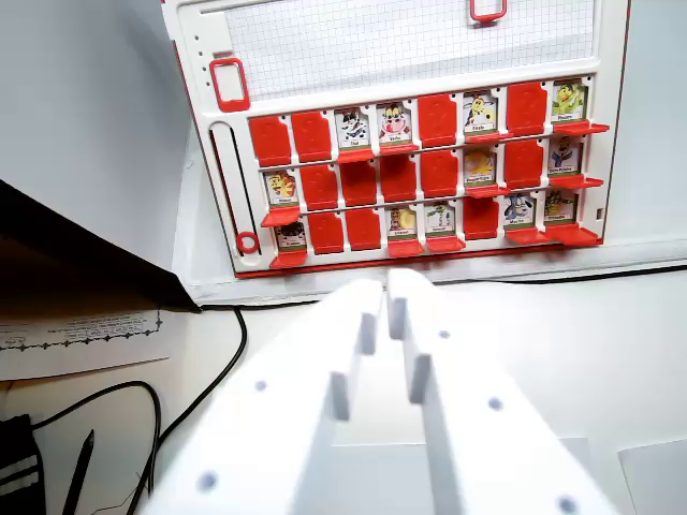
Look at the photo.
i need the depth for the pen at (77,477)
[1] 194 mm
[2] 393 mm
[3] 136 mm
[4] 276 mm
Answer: [4]
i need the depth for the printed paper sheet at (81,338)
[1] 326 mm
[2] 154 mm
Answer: [1]
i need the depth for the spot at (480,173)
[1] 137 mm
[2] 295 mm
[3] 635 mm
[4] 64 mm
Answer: [2]
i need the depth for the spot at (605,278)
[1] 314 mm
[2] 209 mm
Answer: [1]
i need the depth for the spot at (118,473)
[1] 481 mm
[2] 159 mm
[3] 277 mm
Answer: [3]
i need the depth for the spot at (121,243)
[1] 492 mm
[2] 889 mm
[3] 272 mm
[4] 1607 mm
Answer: [3]
